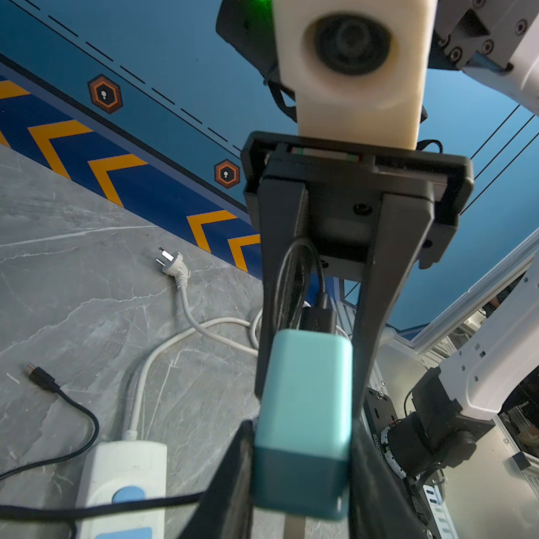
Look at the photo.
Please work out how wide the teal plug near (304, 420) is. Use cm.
The true width of the teal plug near (304, 420) is 2.6 centimetres.
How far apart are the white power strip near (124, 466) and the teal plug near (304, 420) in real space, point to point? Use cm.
The real-world distance between the white power strip near (124, 466) and the teal plug near (304, 420) is approximately 20.7 centimetres.
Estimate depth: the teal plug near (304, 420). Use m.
From where the picture was taken, the teal plug near (304, 420) is about 0.084 metres away.
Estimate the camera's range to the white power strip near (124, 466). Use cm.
Measured from the camera, the white power strip near (124, 466) is 21.6 centimetres away.
